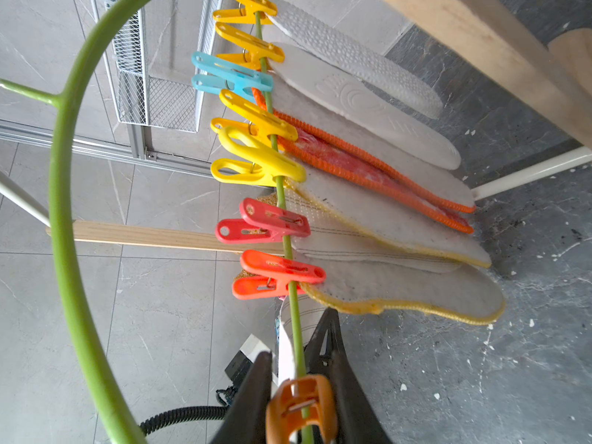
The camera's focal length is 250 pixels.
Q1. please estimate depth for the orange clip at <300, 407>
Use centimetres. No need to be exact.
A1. 8 cm

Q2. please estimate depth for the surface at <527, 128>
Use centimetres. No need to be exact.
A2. 25 cm

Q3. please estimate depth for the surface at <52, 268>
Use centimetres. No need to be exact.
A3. 63 cm

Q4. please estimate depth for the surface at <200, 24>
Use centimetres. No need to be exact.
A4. 42 cm

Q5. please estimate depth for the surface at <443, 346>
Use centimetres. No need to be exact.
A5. 31 cm

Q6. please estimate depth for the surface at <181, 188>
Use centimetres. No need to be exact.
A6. 80 cm

